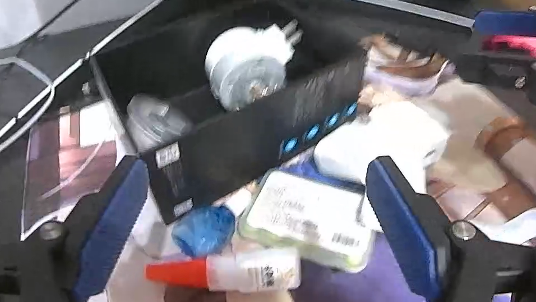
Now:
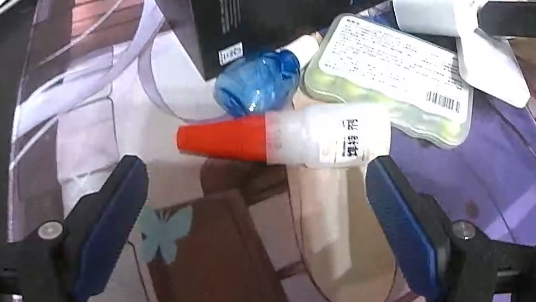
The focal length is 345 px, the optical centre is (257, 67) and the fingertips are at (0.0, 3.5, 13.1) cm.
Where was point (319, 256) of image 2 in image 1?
out of view
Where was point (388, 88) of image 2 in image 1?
[301, 233]
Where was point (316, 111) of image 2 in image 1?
[243, 257]
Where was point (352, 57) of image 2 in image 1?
[274, 210]
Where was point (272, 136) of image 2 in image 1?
[211, 274]
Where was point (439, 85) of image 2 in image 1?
[344, 228]
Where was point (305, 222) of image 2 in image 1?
out of view
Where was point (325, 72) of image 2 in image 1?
[252, 225]
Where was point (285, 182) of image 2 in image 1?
[223, 301]
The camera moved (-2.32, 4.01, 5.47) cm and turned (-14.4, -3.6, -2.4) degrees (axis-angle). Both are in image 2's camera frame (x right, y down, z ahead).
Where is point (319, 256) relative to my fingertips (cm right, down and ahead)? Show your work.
In image 1: out of view, so can't triangulate
Depth ≈ 11.2 cm
Right of the camera ≈ 2.3 cm
Down from the camera ≈ 7.0 cm
Offset = (right, down, depth) - fingertips = (2.3, 7.0, 11.2) - (0.0, 3.5, 13.1) = (2.3, 3.5, -1.9) cm
Is that point where the fingertips would close? no
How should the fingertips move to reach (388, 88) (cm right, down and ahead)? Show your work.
In image 1: (301, 233)
Lens distortion: noticeable, but triangulation still works here
With the camera's turn undone = (301, 233) rotated by (14.4, 3.6, 2.4) degrees = (314, 139)
Parallax in x = 314 - 388 = -74 px
Pixels from centre = 314 - 257 = 57 px
Depth = (focal length * move right - pixels from centre * move ahead) / parallax = (345 * (-2.32) - 57 * 5.47) / (-74) = (-800.4 - 311.79) / (-74) = -1112.19 / (-74) = 15.0 cm
Right of the camera ≈ 6.1 cm
Down from the camera ≈ 1.0 cm
Offset = (right, down, depth) - fingertips = (6.1, 1.0, 15.0) - (0.0, 3.5, 13.1) = (6.1, -2.5, 1.9) cm
Is that point where the fingertips would close? no
